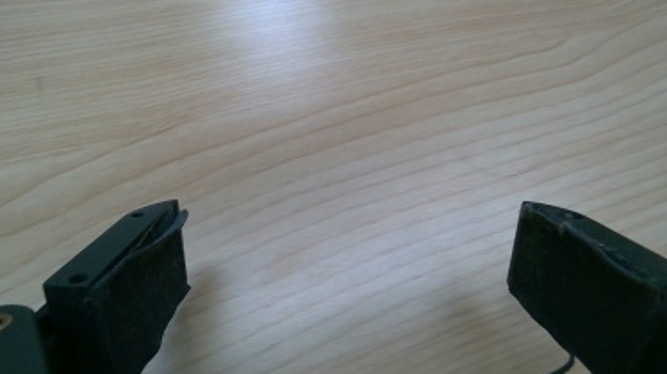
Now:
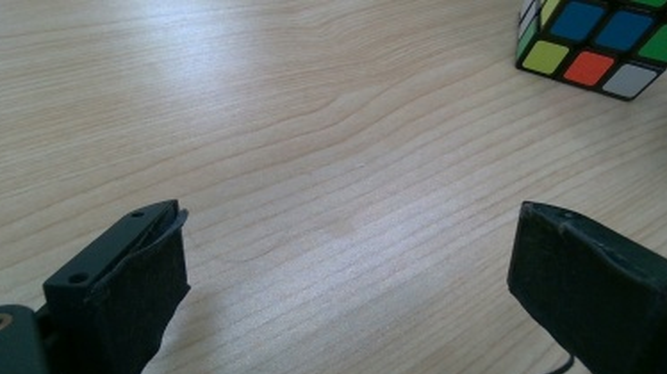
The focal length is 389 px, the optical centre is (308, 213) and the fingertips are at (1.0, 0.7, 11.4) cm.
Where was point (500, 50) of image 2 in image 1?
out of view
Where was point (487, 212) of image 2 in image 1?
out of view
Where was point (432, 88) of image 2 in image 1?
[666, 35]
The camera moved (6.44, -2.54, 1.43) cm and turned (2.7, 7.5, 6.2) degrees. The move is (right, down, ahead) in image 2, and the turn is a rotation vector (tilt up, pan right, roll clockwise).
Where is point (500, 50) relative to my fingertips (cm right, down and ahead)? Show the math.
In image 1: out of view, so can't triangulate
Estimated depth ≈ 19.3 cm
Right of the camera = (x - centre x) · depth / focal length = (500 - 308) · 19.3 / 389 = 9.5 cm
Down from the camera = (y - centre y) · depth / focal length = (50 - 213) · 19.3 / 389 = -8.1 cm
From the fingertips = (right, down, depth) - fingertips = (9.5, -8.1, 19.3) - (1.0, 0.7, 11.4) = (8.5, -8.8, 7.9) cm
Between the fingers? no
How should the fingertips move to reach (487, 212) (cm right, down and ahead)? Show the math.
In image 1: out of view, so can't triangulate
Estimated depth ≈ 14.0 cm
Right of the camera = (x - centre x) · depth / focal length = (487 - 308) · 14.0 / 389 = 6.4 cm
Down from the camera = (y - centre y) · depth / focal length = (212 - 213) · 14.0 / 389 = 0.0 cm
From the fingertips = (right, down, depth) - fingertips = (6.4, 0.0, 14.0) - (1.0, 0.7, 11.4) = (5.4, -0.7, 2.6) cm
Between the fingers? no
